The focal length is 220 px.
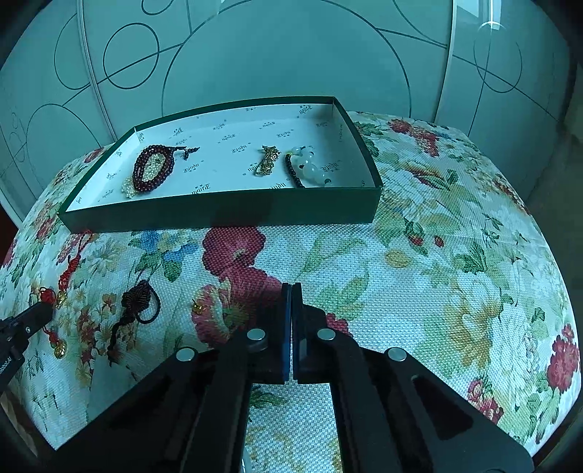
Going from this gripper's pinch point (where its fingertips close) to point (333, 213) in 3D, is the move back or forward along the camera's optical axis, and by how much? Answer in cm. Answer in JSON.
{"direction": "forward", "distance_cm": 2.7}

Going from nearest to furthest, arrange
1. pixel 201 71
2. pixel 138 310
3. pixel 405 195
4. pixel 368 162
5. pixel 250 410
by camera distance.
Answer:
pixel 250 410 < pixel 138 310 < pixel 368 162 < pixel 405 195 < pixel 201 71

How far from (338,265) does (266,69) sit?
1.158 ft

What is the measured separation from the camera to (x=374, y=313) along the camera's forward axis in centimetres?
12.2

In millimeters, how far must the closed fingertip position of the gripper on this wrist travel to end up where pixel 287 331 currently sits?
43

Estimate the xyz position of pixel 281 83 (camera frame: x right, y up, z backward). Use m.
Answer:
(-0.018, 0.266, -0.328)

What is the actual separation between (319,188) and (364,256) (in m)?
0.055

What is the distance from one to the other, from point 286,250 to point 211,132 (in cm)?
23.5

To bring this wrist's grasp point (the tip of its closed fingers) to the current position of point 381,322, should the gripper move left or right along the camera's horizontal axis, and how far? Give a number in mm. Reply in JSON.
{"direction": "right", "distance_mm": 52}

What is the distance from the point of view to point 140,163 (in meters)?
0.207

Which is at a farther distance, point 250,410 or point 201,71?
point 201,71

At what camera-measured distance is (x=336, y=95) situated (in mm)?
345

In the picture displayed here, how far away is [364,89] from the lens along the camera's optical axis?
1.087 feet

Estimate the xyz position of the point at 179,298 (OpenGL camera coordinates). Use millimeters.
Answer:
(-75, -42, -131)

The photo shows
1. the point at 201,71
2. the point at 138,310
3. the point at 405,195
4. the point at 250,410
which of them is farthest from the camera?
the point at 201,71

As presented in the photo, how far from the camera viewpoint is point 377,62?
286 mm

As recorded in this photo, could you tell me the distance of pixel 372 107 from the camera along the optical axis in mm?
357

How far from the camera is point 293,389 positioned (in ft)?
0.317

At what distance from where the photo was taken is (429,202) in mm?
183

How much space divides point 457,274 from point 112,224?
0.299 meters

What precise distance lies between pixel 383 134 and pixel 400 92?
0.532ft

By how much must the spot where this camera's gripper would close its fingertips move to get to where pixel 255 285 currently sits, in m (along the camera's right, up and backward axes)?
(-0.024, 0.005, -0.009)

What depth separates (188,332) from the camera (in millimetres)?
117

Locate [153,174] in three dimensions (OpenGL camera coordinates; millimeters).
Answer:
(-154, 67, -209)

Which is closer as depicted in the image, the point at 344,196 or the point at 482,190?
the point at 344,196

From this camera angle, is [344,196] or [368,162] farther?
[368,162]

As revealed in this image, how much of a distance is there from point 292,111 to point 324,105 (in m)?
0.046
